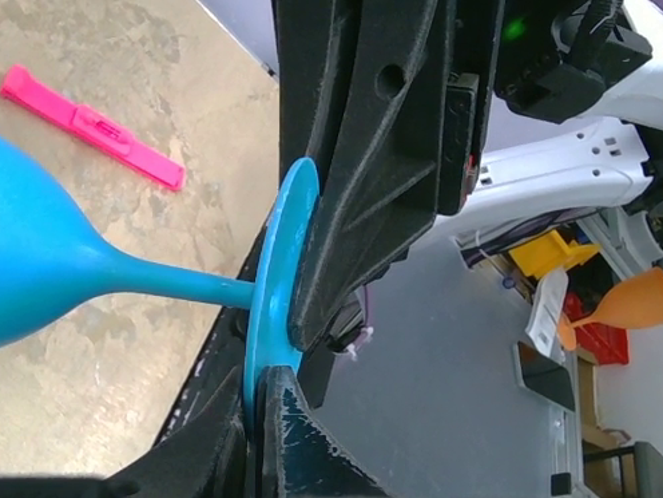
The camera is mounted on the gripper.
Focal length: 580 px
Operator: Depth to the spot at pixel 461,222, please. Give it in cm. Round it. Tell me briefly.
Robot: Measured from the camera, the spot at pixel 461,222 is 47 cm away.
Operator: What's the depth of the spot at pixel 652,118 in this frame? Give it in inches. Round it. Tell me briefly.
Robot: The estimated depth of the spot at pixel 652,118 from the camera is 15 in.
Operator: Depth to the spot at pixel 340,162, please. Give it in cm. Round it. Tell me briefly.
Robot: The distance between the lens and the spot at pixel 340,162 is 17 cm.
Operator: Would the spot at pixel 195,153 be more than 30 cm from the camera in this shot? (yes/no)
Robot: yes
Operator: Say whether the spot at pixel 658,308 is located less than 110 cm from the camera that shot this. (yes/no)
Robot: yes
